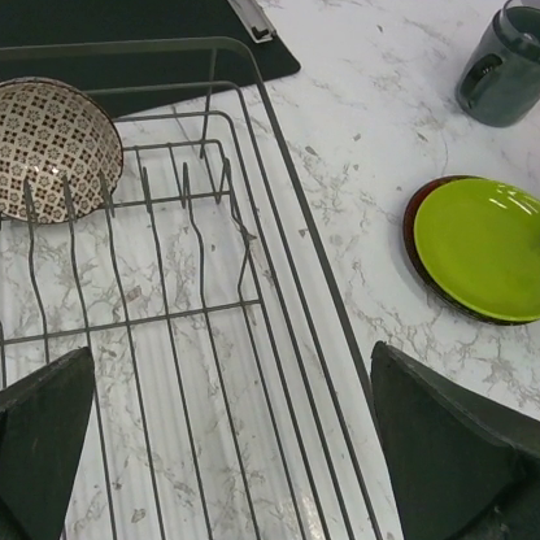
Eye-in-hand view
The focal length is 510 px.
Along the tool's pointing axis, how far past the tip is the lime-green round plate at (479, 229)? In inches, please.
10.9 inches more.
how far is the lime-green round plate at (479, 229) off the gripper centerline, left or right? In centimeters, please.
Something like 23.3 centimeters to the right.
